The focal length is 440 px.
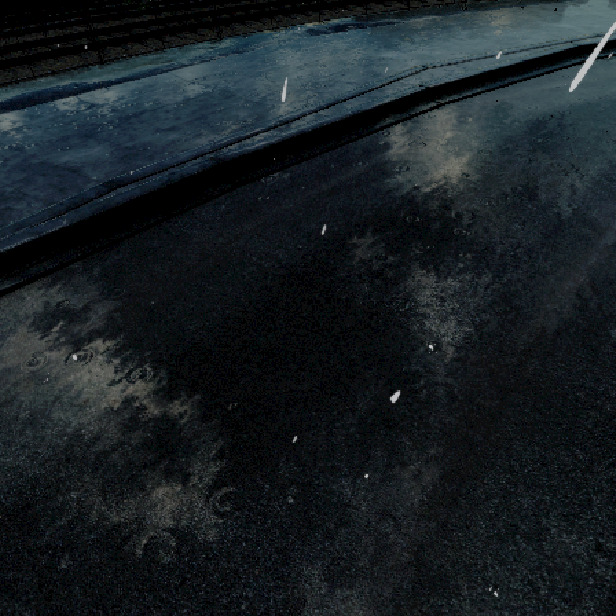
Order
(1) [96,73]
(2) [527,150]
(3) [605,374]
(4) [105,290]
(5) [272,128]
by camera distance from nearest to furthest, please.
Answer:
(3) [605,374], (4) [105,290], (2) [527,150], (5) [272,128], (1) [96,73]

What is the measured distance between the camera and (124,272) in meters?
5.44

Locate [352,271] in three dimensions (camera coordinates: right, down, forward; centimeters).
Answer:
(53, -40, 507)

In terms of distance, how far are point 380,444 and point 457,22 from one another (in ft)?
51.8

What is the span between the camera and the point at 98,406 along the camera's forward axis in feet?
12.7

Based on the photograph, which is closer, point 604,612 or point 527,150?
point 604,612

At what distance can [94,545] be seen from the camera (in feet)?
9.68

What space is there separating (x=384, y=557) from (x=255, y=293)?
3.03 meters

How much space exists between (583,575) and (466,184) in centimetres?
534

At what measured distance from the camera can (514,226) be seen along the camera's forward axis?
5535 mm

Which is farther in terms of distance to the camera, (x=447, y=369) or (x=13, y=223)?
(x=13, y=223)

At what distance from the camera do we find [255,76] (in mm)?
10937

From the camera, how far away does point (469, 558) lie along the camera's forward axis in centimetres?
261

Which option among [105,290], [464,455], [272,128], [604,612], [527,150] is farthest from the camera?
[272,128]

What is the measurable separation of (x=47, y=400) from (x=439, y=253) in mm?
4300

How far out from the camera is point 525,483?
2947 mm

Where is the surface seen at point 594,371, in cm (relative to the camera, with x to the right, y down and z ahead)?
(250, 56, 364)

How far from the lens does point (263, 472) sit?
3232 mm

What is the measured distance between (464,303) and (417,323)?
1.97ft

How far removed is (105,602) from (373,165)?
21.6 feet

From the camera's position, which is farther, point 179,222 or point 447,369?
point 179,222

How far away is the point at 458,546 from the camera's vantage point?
2676 millimetres

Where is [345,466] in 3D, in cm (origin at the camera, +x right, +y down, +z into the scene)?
(29, 119, 320)
